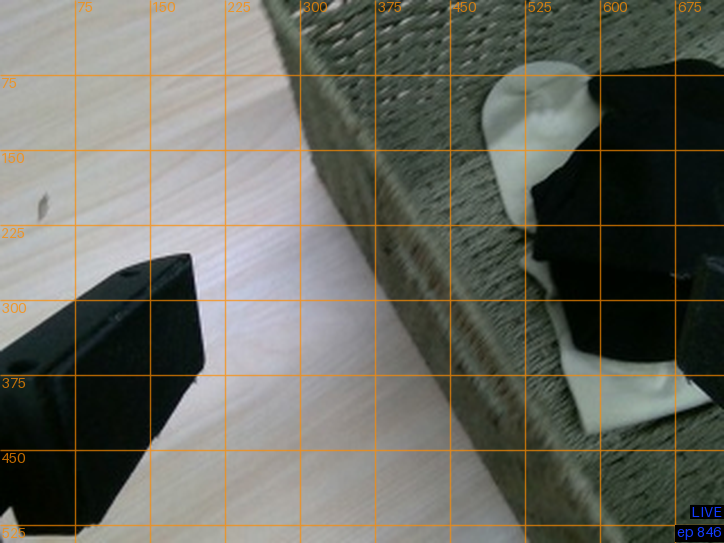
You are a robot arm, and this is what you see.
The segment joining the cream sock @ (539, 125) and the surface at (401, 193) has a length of 16.9 cm.
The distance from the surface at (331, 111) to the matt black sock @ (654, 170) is 14.5 cm.
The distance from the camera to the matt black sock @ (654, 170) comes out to 20.6 cm.
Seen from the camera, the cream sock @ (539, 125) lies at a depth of 27.7 cm.
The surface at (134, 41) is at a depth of 32.7 cm.
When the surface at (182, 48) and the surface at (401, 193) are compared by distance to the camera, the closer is the surface at (401, 193).
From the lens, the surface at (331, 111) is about 17.2 cm away.
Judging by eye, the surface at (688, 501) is 21.8 cm from the camera.
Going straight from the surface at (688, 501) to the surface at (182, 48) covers 38.4 cm.
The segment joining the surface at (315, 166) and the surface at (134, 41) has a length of 15.8 cm.
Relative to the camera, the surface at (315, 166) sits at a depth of 27.7 cm.
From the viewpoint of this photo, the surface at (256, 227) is 28.1 cm away.
